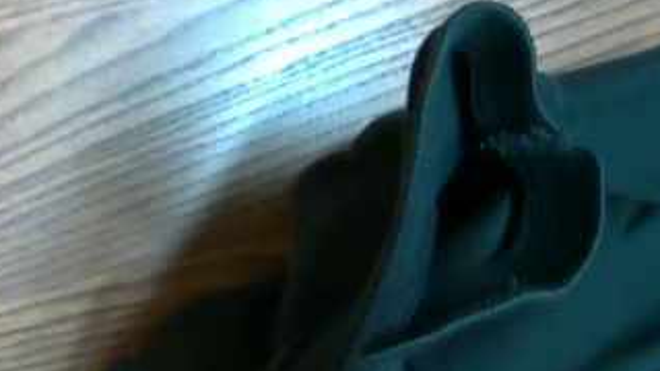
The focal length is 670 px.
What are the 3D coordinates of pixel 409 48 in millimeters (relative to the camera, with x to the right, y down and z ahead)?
(38, -67, 334)

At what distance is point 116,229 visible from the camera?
310 mm

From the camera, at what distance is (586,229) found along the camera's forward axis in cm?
30.5

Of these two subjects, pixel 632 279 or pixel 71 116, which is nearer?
pixel 71 116

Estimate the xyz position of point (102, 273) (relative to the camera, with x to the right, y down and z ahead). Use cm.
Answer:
(-10.8, 4.1, 30.9)

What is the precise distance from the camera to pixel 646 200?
13.55 inches

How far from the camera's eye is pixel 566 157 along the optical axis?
0.296 metres

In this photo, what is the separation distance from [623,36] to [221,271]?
237 mm

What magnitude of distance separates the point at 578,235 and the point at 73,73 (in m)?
0.241

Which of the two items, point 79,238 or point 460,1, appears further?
point 460,1

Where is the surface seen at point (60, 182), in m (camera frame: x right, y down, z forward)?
(-0.126, -0.001, 0.304)

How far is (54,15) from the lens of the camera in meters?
0.302

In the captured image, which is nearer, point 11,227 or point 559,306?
point 11,227

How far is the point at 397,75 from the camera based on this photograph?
33.3 centimetres

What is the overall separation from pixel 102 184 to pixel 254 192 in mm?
72

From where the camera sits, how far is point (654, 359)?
1.122ft

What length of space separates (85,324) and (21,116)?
0.102 metres

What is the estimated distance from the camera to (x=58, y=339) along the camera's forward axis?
0.306 m

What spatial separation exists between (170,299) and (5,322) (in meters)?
0.077

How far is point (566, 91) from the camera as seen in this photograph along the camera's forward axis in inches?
13.23

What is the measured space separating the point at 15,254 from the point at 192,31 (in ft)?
0.437
